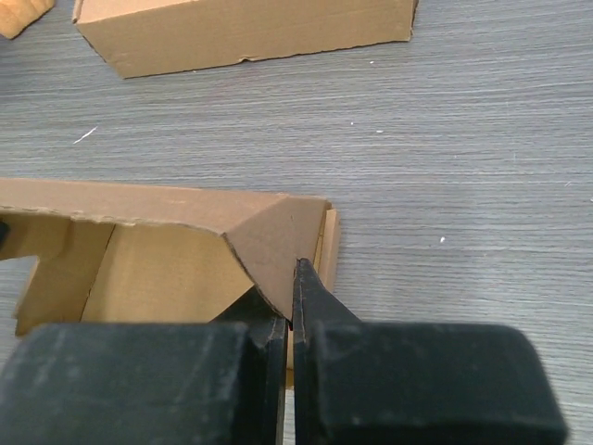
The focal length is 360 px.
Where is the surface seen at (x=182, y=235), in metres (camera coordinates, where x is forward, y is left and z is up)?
(0.260, 0.083, -0.009)

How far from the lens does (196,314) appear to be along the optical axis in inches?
9.50

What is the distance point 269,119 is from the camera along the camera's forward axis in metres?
0.29

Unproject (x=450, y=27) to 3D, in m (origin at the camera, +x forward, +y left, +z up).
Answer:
(0.283, -0.121, 0.154)

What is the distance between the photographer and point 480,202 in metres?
0.23

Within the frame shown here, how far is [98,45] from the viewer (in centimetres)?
29.7

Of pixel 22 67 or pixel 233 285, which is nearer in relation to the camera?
pixel 233 285

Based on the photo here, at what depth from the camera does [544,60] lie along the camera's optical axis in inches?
10.15

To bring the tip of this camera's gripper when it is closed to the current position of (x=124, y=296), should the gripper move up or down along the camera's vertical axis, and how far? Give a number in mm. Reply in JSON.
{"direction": "down", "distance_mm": 34}

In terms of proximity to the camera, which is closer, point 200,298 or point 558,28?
point 200,298

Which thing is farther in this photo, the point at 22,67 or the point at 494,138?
the point at 22,67

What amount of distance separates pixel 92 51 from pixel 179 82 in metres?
0.12

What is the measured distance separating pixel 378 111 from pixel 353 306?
0.473 feet

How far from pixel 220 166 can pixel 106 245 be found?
10.2cm

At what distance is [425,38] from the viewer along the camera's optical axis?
28.4cm

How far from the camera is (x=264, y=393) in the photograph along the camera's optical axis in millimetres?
55

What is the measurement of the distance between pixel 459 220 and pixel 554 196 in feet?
0.20

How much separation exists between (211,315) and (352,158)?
14.6 centimetres

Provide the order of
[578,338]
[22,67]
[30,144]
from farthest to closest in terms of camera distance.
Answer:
[22,67] → [30,144] → [578,338]

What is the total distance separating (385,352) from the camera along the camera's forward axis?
3.3 cm

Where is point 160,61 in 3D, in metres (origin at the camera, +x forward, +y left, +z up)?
(0.311, 0.119, 0.139)

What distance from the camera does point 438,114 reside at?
26.0 cm

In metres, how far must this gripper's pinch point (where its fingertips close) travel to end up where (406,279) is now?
0.11

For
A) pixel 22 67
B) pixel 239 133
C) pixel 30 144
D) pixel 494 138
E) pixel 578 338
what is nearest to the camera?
pixel 578 338

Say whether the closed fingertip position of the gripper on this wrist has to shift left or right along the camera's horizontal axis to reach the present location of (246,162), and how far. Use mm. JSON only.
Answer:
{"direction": "left", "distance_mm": 37}

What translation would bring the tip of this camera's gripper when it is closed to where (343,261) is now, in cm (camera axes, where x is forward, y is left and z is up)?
(8.9, -3.3, -0.8)
